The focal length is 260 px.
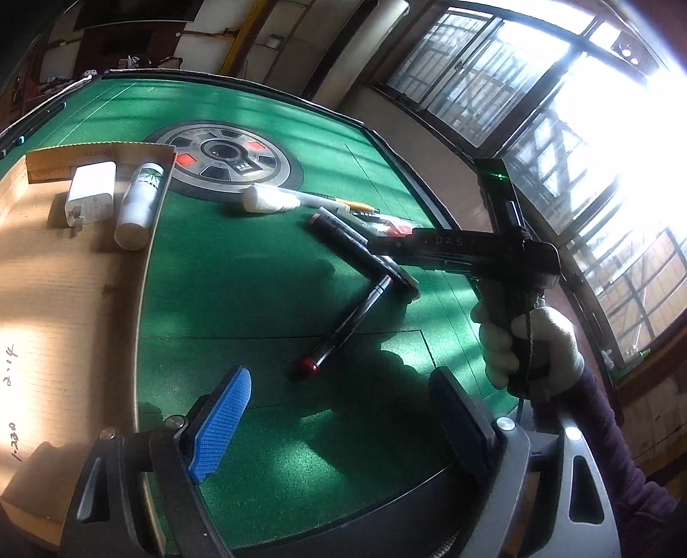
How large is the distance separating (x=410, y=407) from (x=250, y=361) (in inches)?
5.37

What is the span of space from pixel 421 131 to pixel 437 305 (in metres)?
1.424

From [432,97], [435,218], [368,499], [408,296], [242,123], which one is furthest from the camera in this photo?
[432,97]

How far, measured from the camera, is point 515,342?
180mm

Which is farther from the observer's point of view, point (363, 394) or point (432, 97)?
point (432, 97)

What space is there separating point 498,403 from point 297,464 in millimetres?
265

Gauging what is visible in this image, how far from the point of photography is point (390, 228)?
349mm

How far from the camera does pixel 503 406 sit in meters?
0.272

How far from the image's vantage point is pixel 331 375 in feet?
0.617

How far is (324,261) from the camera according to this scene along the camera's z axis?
0.257 meters

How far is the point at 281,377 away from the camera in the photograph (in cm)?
16.8

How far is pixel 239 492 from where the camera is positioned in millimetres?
111

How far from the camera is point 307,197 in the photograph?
0.288 metres

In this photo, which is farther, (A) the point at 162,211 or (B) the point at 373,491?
(A) the point at 162,211

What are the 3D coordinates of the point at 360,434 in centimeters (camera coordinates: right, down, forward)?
(1.5, 9.8, 17.0)

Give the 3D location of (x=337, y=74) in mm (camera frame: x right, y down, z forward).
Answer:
(-11, -1707, 1483)

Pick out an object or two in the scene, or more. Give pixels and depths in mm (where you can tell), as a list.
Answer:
- white charger [92, 193]
- cardboard box [52, 258]
- white bottle [140, 206]: 141 mm
- red-capped pen [344, 326]: 214 mm

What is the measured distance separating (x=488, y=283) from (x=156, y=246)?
0.895ft
